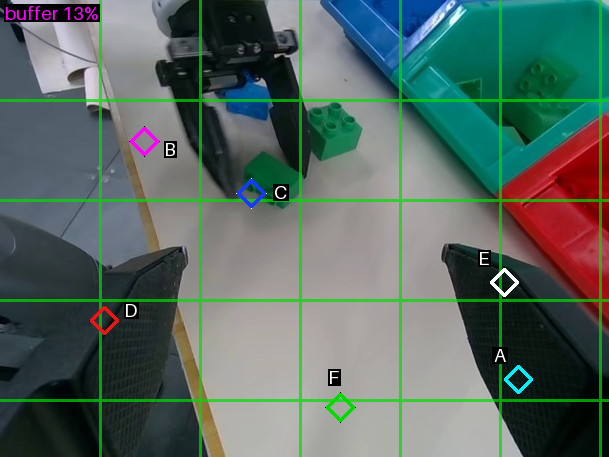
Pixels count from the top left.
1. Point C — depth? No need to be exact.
0.24 m.
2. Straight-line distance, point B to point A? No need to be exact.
0.24 m.
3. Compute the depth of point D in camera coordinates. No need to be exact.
0.06 m.
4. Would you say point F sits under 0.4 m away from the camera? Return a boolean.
True
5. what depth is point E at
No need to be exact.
0.07 m.
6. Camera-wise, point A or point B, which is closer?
Point A.
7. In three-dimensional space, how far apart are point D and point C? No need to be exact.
0.18 m.
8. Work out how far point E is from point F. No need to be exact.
0.12 m.
